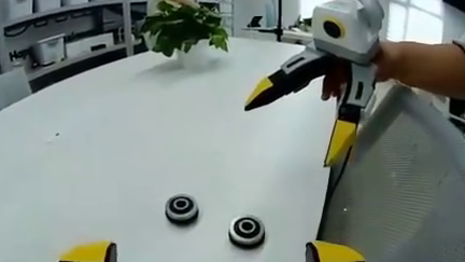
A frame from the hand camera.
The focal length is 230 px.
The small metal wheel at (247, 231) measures 0.04 m across.
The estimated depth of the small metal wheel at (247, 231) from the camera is 0.25 m.
